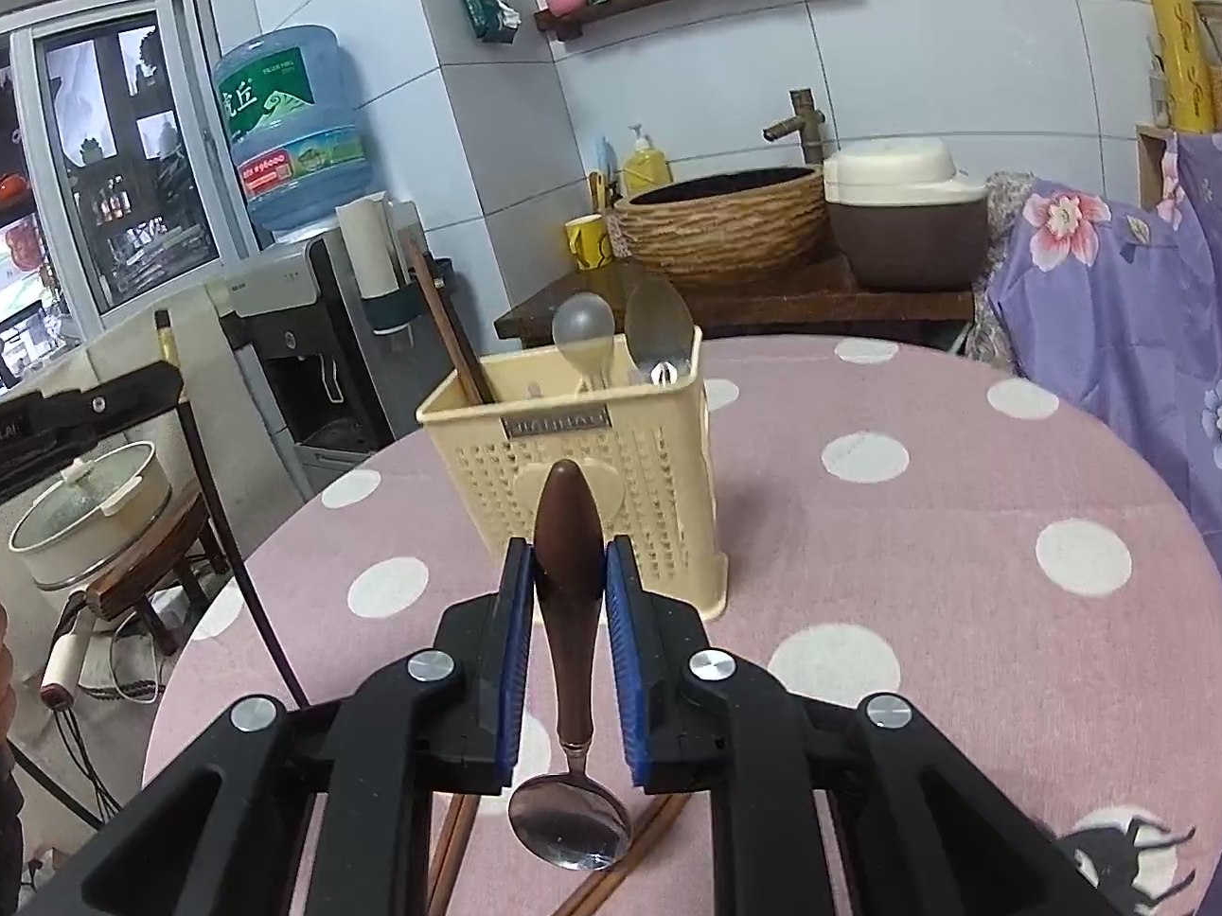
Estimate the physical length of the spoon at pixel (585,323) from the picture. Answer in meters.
0.046 meters
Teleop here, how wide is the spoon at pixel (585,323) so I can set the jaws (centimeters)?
3.3 centimeters
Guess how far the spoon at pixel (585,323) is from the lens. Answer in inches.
12.5 inches
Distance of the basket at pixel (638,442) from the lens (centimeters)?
26.4 centimeters
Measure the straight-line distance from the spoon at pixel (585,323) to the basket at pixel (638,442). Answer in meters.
0.084 meters
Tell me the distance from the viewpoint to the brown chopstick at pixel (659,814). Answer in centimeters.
20.9 centimeters
